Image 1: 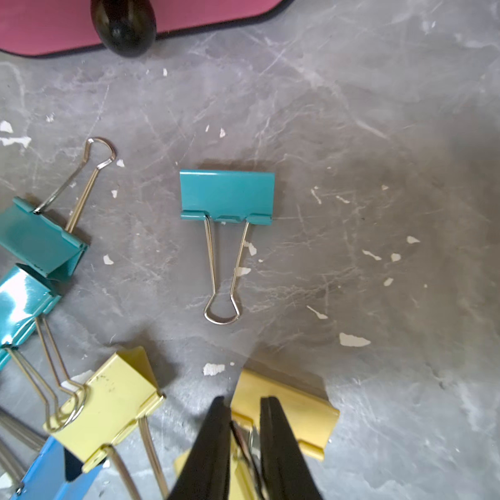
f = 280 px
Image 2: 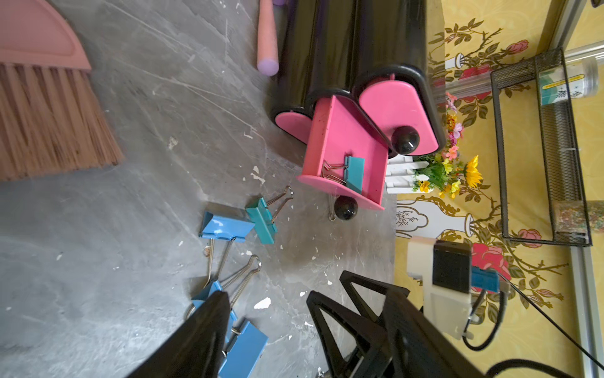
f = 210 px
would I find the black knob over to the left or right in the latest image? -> right
